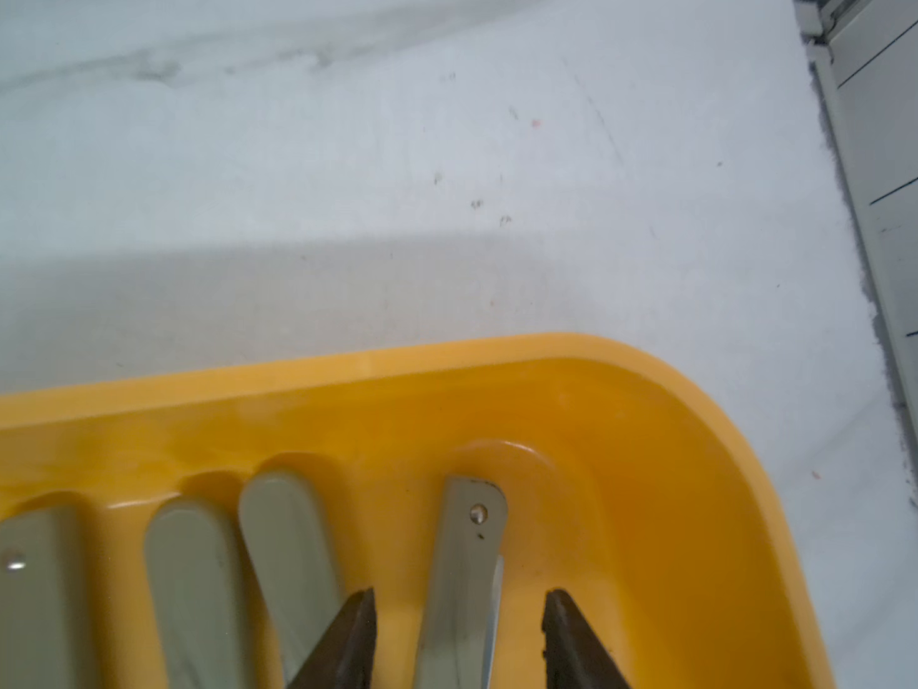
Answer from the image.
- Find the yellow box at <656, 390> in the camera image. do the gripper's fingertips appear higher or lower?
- In the camera image, the gripper's fingertips appear lower than the yellow box at <656, 390>.
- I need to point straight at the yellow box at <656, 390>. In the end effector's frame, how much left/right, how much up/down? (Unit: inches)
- The in-plane displacement from the gripper axis to the yellow box at <656, 390> amounts to 1.7in to the right and 1.7in up.
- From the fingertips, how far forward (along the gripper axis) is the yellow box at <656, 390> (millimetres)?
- Roughly 22mm ahead of the tips.
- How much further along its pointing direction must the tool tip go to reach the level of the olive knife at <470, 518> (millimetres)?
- About 35mm along the axis.
